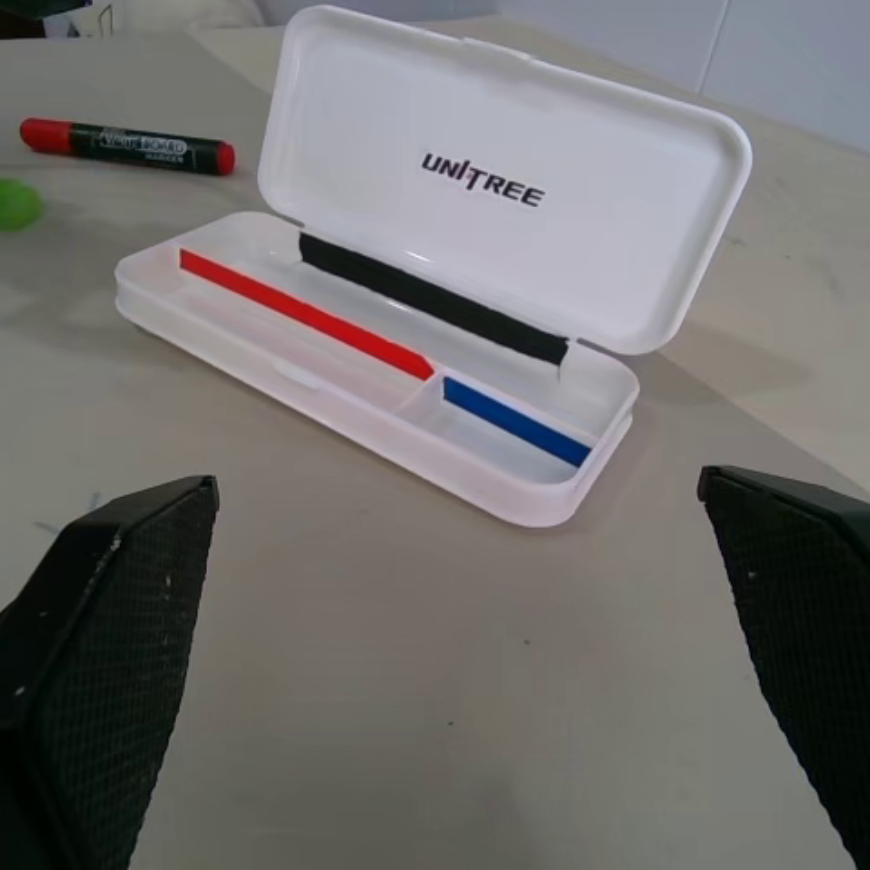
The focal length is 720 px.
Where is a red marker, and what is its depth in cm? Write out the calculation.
Location: (127, 144)
Opposite edges: (21, 133), (235, 161)
Apparent span = √((235 - 21)² + (161 - 133)²) = 216 px
Actual span ≈ 12.1 cm
Distance from the camera = focal length × actual span / apparent span = 720 × 12.1 / 216 = 40.3 cm
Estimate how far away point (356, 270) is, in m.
0.30
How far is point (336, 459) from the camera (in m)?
0.25
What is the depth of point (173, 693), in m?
0.08
